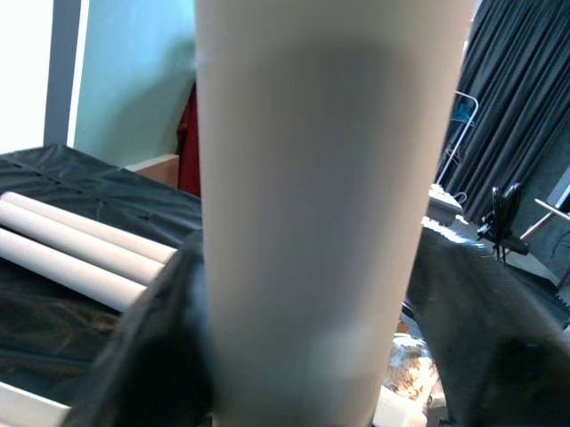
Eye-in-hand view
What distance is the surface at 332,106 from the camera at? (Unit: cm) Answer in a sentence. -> The depth of the surface at 332,106 is 5.1 cm.
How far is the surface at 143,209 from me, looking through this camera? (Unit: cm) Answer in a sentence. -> The z-distance from the camera to the surface at 143,209 is 63.2 cm.
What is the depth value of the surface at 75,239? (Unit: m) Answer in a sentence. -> Relative to the camera, the surface at 75,239 sits at a depth of 0.423 m.
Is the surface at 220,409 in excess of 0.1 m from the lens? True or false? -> false
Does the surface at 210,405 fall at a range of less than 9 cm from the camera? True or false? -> true
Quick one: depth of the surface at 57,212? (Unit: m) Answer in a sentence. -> The distance from the camera to the surface at 57,212 is 0.456 m.
